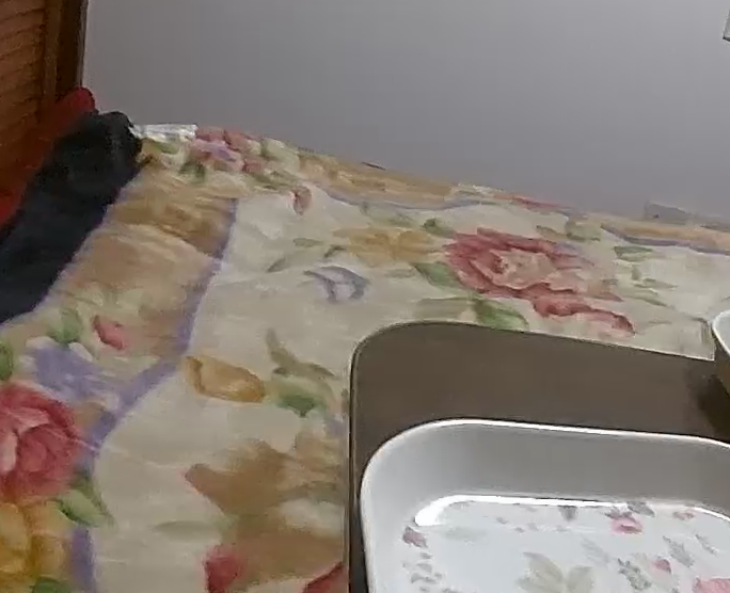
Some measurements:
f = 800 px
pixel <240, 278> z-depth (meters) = 0.94
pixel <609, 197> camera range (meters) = 2.18
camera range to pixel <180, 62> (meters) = 2.03
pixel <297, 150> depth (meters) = 1.37
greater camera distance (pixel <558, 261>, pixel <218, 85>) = pixel <218, 85>
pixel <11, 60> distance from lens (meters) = 0.94
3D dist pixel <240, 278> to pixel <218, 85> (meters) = 1.27
